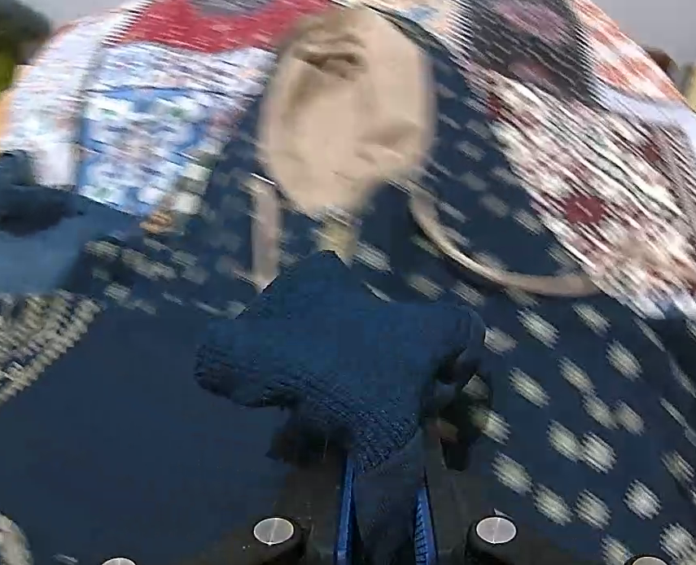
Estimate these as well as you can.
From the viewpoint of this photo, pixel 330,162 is 32 cm away.
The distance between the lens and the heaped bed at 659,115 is 40 cm.
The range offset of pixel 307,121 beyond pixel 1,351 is 8 cm.
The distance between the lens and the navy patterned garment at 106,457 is 21 cm.
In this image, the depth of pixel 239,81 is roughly 47 cm.
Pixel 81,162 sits 44 cm from the camera.
